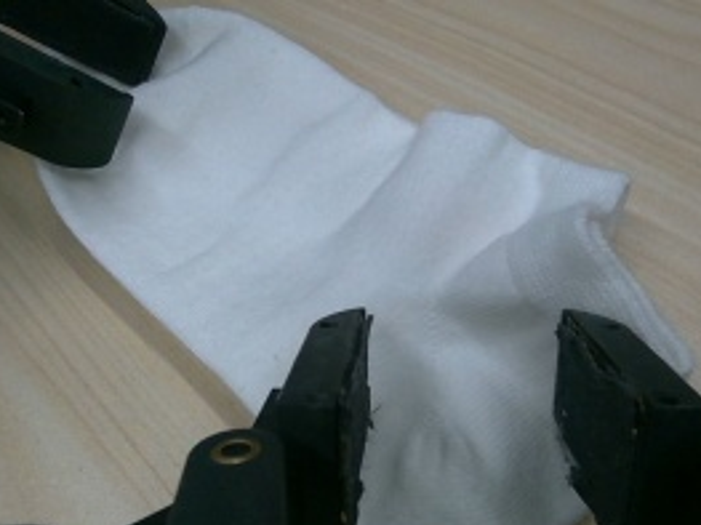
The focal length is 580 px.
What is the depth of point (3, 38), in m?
0.123
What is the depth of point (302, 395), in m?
0.070
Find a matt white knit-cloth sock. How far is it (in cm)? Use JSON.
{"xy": [281, 206], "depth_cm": 13.9}
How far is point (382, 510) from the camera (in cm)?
9.4
